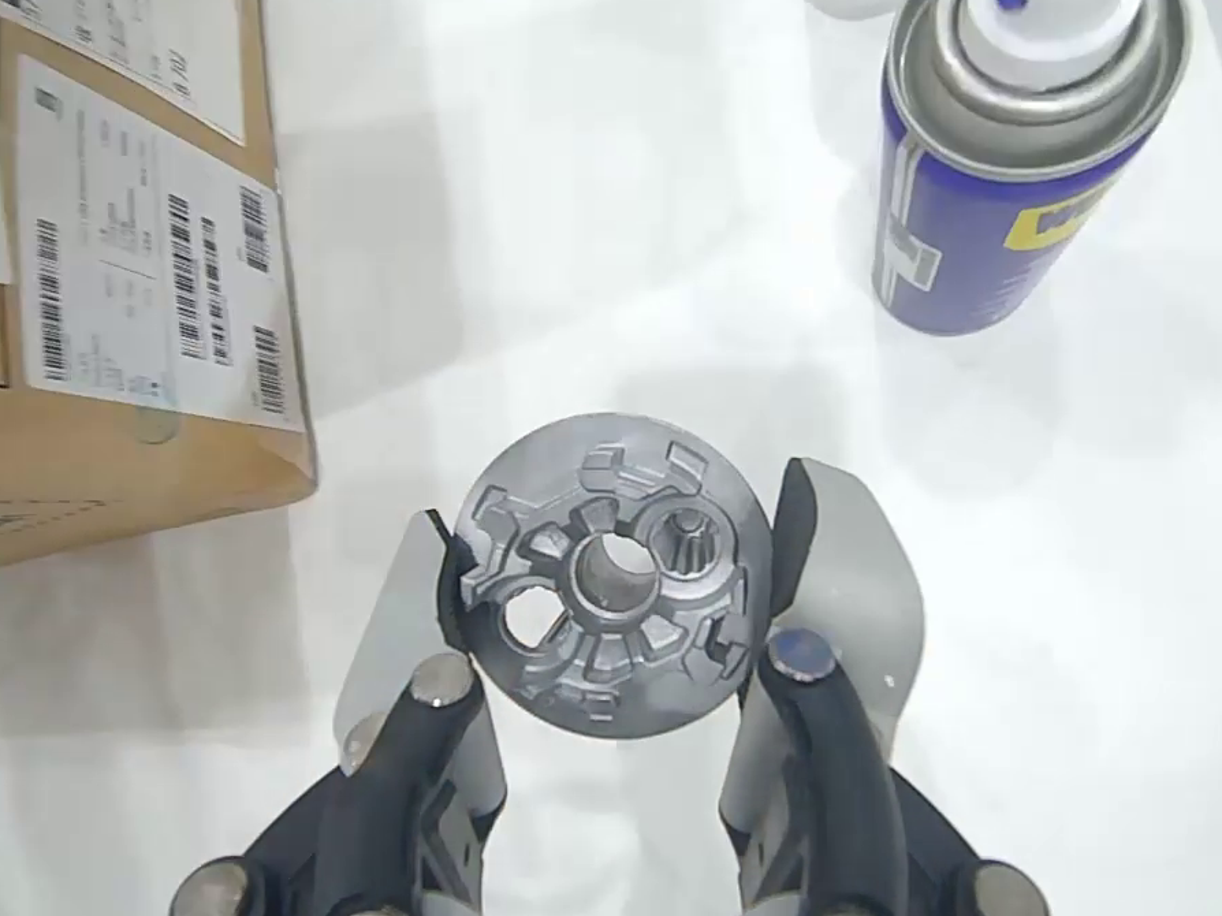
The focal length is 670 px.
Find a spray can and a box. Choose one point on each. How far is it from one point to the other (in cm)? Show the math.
Spray can: at (1039, 45), depth ≈ 8.7 cm
Box: at (43, 331), depth ≈ 17.7 cm
Gap across the image ≈ 22.2 cm
Depth gap = 17.7 − 8.7 = 9.0 cm
Total distance = √(gap across the image² + depth gap²) = √(22.2² + 9.0²) = 24.0 cm
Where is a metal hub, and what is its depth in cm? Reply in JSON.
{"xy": [621, 516], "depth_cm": 10.8}
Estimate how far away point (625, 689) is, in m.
0.111
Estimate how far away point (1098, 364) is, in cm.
17.2
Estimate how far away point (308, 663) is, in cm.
26.2
